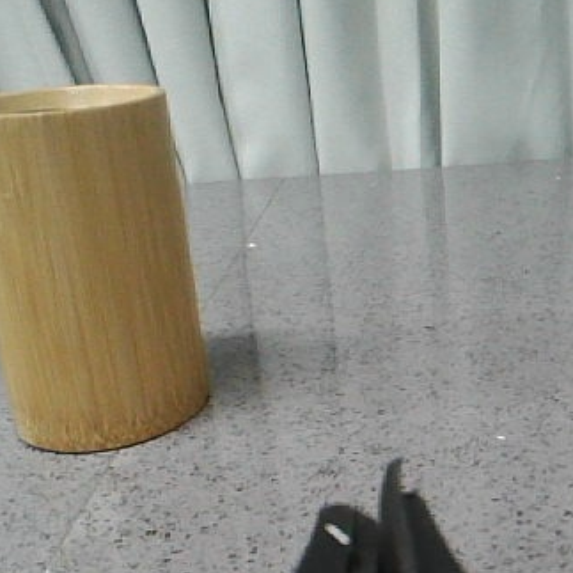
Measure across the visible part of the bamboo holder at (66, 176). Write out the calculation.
True size: about 15.0 cm
Edges: (50, 89), (109, 448)
Size in pixels = sqrt((109 - 50)^2 + (448 - 89)^2) = 364 px
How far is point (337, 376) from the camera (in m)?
0.390
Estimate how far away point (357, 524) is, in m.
0.105
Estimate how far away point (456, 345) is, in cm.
41.0
